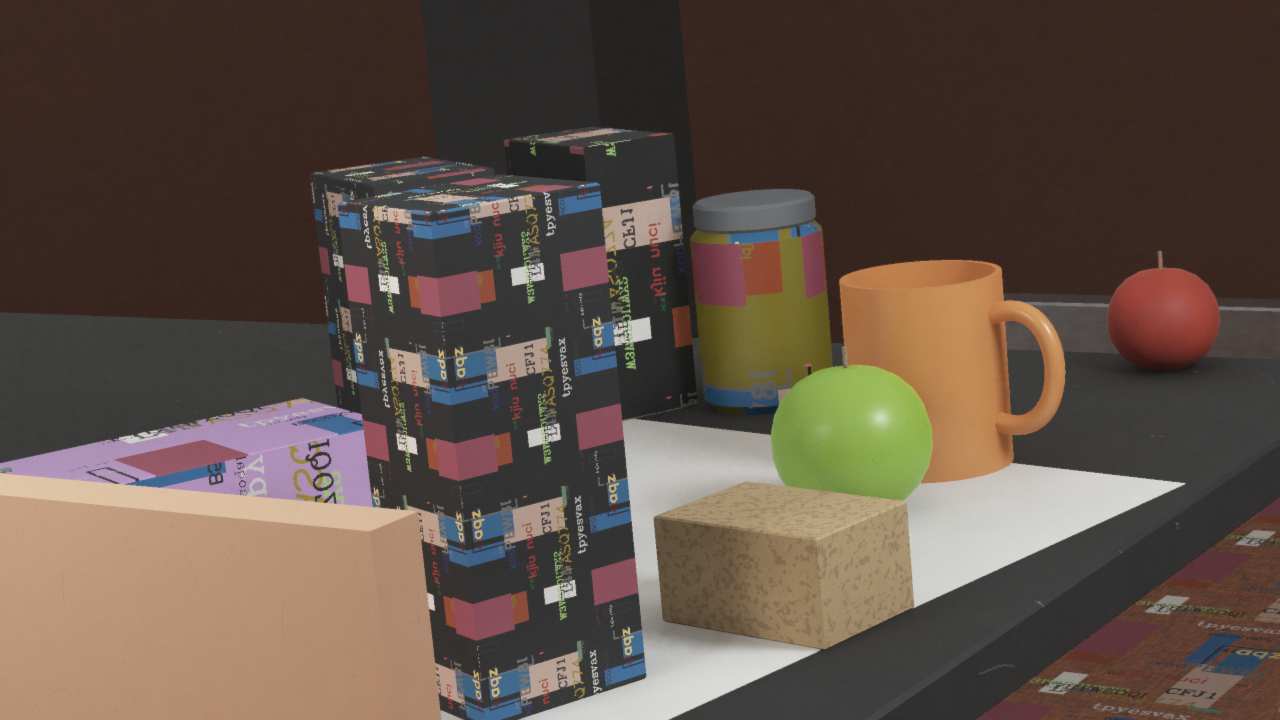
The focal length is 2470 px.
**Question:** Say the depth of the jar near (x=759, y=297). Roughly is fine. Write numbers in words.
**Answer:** One hundred thirty-eight centimetres

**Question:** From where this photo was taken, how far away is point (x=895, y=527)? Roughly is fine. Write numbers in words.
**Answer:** One hundred one centimetres

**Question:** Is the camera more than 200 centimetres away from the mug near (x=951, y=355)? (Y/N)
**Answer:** N

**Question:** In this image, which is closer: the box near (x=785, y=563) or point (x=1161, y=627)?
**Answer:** The box near (x=785, y=563)

